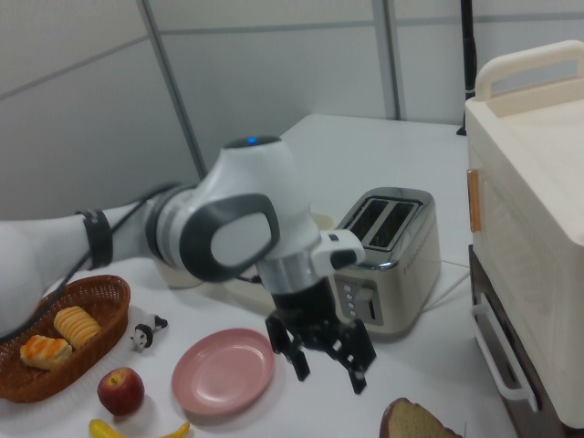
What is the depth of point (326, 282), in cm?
67.7
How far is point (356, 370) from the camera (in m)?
0.696
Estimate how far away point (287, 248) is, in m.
0.629
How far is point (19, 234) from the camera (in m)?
0.489
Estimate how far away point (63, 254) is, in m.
0.577
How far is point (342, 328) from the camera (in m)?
0.678
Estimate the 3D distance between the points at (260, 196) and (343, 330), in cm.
20.7
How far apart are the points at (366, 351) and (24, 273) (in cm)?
40.7
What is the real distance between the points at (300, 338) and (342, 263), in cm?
12.4
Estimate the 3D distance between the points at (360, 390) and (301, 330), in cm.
10.8
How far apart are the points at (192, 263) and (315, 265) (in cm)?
15.1
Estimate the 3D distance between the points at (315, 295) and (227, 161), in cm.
19.3
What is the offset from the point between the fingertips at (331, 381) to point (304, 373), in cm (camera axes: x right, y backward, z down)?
-3.6, -2.5, -0.4
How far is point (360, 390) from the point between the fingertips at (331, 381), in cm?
4.9
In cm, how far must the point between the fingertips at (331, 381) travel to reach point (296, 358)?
5.7
